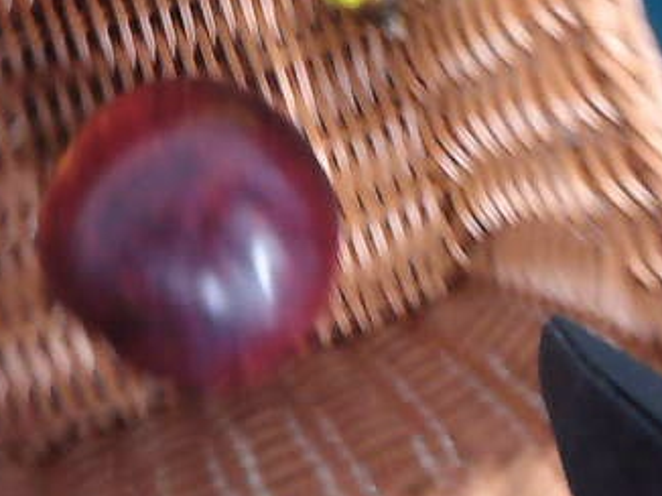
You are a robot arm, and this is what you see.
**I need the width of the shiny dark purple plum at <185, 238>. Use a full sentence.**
Measured across, the shiny dark purple plum at <185, 238> comes to 5.7 centimetres.

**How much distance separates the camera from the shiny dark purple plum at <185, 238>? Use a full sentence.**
From the lens, the shiny dark purple plum at <185, 238> is about 16.5 centimetres away.

